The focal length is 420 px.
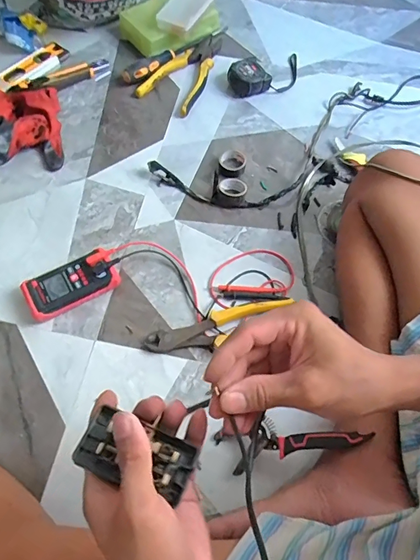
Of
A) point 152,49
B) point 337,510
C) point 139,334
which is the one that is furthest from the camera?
point 152,49

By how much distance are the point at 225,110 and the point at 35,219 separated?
1.223ft

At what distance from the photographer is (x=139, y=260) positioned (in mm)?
601

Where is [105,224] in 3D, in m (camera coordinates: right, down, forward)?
(-0.158, -0.083, 0.631)

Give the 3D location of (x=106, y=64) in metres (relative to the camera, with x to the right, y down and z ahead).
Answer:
(-0.189, -0.392, 0.768)

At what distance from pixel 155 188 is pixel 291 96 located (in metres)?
0.313

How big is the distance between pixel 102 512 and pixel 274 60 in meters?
0.793

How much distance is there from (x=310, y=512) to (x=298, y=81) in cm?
69.8

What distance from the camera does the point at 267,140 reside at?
2.354 ft

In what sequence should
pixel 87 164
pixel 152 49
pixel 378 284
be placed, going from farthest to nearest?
pixel 152 49 → pixel 87 164 → pixel 378 284

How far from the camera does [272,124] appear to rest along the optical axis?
73.3 centimetres

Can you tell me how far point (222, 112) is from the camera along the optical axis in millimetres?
738

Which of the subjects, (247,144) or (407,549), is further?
(247,144)

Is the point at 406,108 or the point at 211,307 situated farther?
the point at 406,108

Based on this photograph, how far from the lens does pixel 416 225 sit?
50.3 cm

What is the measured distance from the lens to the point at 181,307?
1.889ft

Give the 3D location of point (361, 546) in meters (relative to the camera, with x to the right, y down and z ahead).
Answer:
(0.131, 0.231, 0.366)

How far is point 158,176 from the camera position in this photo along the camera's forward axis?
2.187 ft

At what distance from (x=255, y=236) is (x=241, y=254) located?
0.038 metres

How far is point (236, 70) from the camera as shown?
0.737 meters

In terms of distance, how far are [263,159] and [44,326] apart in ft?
1.397

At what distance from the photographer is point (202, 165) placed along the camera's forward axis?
2.208 feet

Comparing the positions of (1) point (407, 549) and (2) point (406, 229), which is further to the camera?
(2) point (406, 229)
